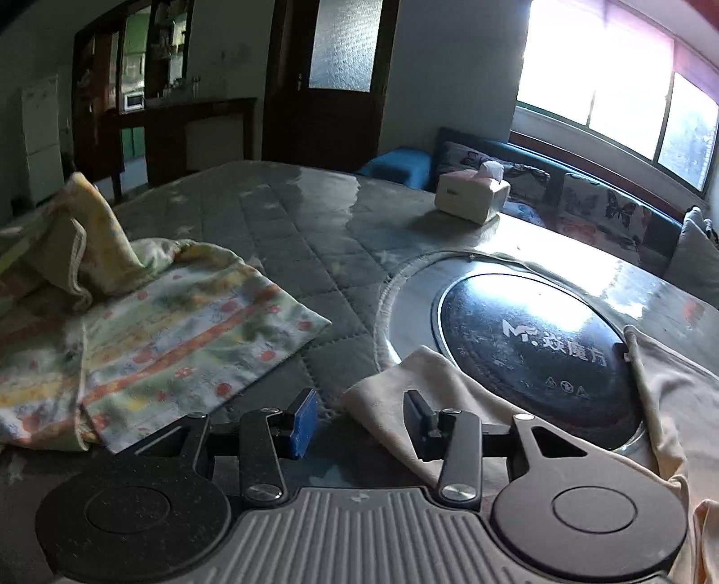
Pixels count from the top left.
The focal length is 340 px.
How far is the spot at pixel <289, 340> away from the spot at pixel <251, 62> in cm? 251.6cm
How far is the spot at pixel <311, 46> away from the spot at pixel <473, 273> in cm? 250.2cm
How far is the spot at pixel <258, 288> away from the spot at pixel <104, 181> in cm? 387.1cm
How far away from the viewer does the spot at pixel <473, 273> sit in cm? 34.3cm
